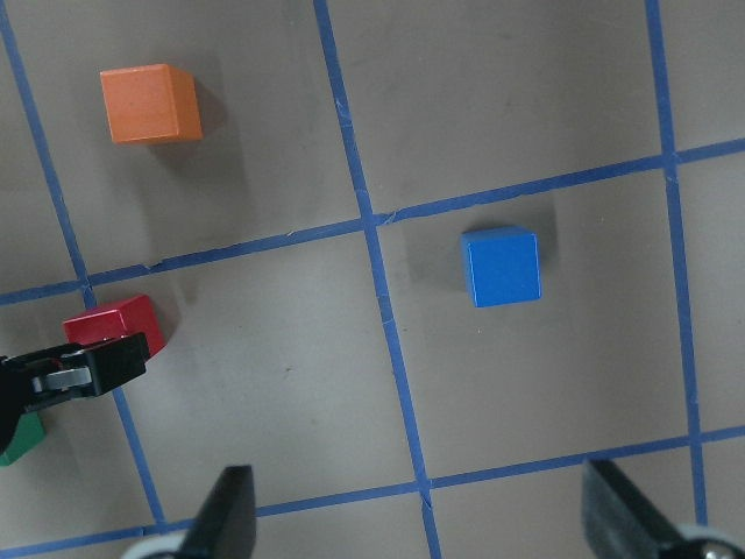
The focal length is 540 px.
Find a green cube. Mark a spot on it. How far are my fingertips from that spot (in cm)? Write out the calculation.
Where the fingertips would meet: at (414, 474), depth ≈ 16.0 cm
Green cube: at (29, 433), depth ≈ 46.7 cm
Forward = object depth - fingertip depth = 46.7 - 16.0 = 30.7 cm
Right of the fingertips ≈ -31.1 cm
Down from the fingertips ≈ 7.6 cm
Distance = √(forward² + right² + down²) = √(30.7² + (-31.1)² + 7.6²) = 44.4 cm
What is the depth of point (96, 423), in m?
0.482
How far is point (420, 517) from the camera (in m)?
0.487
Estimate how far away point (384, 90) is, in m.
0.411
